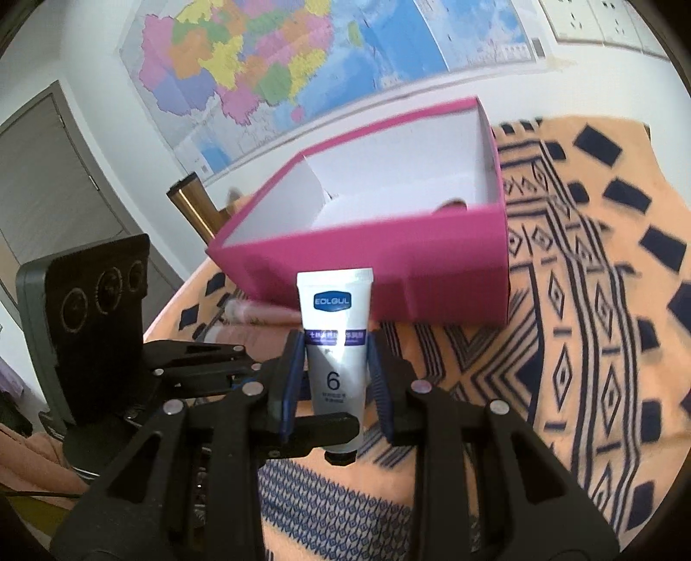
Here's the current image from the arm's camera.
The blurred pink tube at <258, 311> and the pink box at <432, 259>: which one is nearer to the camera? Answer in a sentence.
The pink box sits closer.

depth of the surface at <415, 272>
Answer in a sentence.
It's 6.3 inches away.

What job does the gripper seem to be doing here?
It seems to be picking up or moving a small white tube near an open box.

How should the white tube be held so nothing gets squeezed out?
Grip it gently, cap closed

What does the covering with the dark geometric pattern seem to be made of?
It seems to be made of woven or printed fabric.

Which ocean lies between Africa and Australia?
The Indian Ocean lies between Africa and Australia.

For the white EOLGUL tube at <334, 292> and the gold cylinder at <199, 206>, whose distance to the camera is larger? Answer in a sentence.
The gold cylinder is the more distant one.

